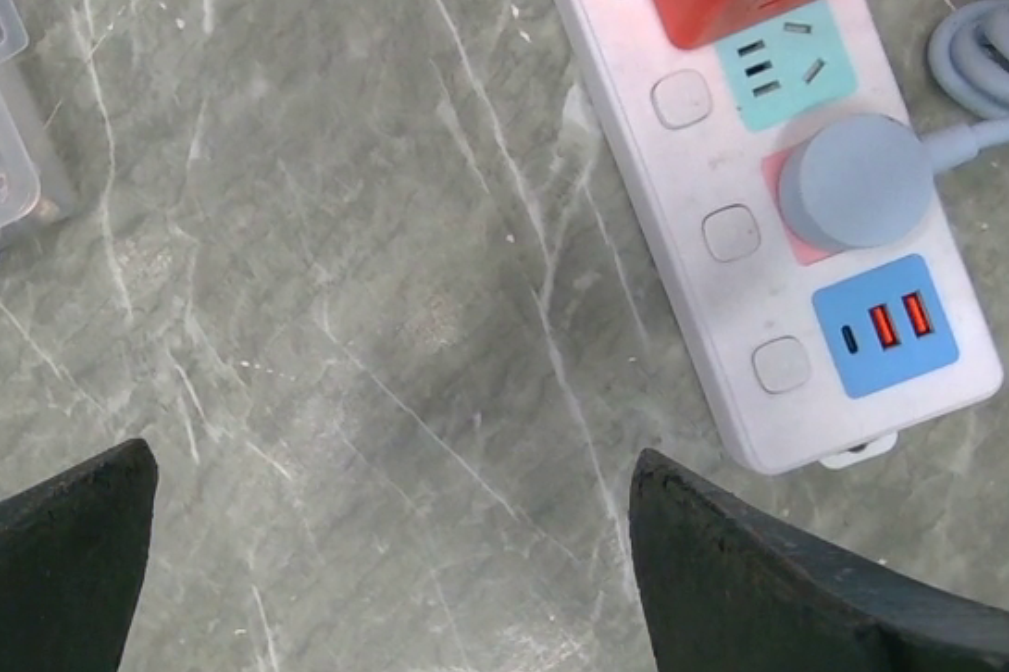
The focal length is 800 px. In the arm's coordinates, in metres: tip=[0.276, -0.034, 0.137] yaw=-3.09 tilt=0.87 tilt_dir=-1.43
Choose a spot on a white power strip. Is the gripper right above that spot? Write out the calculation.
White power strip: pixel (815, 389)
Where the gripper would land: (445, 412)
Gap right in the image ≈ 0.112 m
Gap up in the image ≈ 0.011 m
Image right, in the arm's axes = (cos(yaw), sin(yaw)) = (cos(-3.09), sin(-3.09)) = (-0.999, -0.052)
Image up, in the arm's axes = (-sin(yaw), cos(yaw)) = (0.052, -0.999)
Move = gap right * image right + gap up * image up = 0.112 * (-0.999, -0.052) + 0.011 * (0.052, -0.999) = (-0.111, -0.017) m
Target = tip + move = (0.276, -0.034) + (-0.111, -0.017) = (0.165, -0.051) m
Length of the move = sqrt((-0.111)^2 + (-0.017)^2) = 0.112 m
Lined up (within 0.02 m)? 0.112 >= 0.02, so no
